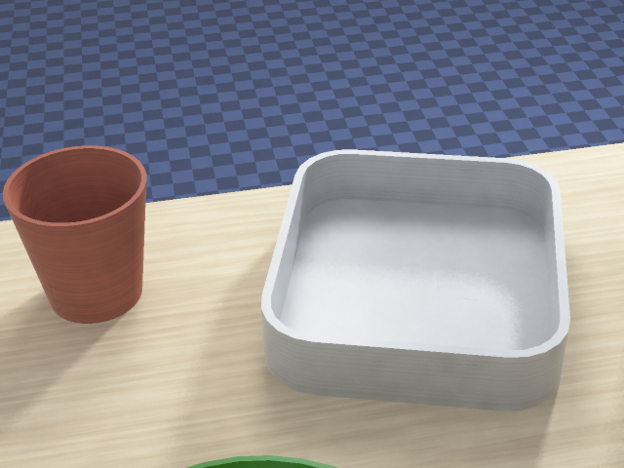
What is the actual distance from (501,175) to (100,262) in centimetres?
26.9

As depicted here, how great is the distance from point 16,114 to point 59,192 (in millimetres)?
1628

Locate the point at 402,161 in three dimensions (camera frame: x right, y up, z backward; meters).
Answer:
(0.060, 0.048, -0.700)

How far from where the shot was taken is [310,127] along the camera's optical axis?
2.122 meters

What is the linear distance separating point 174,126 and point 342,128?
34.2cm

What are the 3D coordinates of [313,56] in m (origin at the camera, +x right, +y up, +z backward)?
(0.003, 0.399, -2.365)

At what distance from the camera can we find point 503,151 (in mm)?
2034

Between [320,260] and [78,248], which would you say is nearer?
[78,248]

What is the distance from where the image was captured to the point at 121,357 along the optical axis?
60.9 cm

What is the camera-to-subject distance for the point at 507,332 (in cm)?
61.3

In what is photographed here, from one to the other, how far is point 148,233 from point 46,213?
3.23 inches

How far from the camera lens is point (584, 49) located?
2.360 meters

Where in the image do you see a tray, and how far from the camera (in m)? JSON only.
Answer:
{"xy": [419, 281], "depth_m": 0.652}

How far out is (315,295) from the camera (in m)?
0.643

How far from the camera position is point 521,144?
2052 millimetres

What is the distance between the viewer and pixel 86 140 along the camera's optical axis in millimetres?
2101

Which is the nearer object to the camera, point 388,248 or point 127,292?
point 127,292
